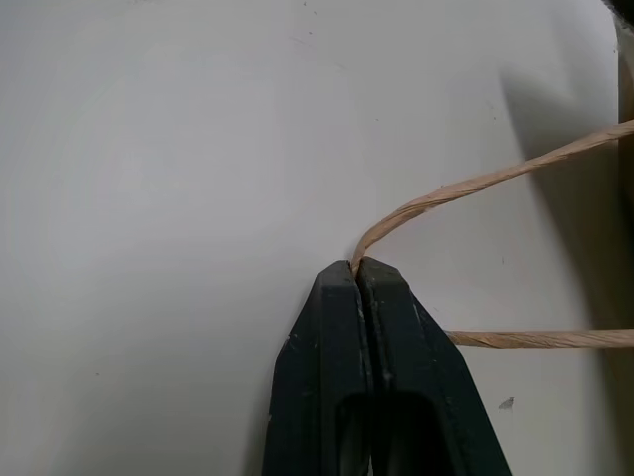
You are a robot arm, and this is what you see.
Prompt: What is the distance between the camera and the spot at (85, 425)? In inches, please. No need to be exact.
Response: 3 inches

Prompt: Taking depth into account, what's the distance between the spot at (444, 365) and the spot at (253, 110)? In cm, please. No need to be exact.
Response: 8 centimeters

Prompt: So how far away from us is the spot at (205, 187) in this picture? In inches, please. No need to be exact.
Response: 4 inches

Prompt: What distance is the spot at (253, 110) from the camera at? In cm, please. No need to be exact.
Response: 11 centimeters

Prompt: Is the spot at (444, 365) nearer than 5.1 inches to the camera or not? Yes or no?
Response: yes

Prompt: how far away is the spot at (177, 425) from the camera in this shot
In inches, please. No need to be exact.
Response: 3 inches

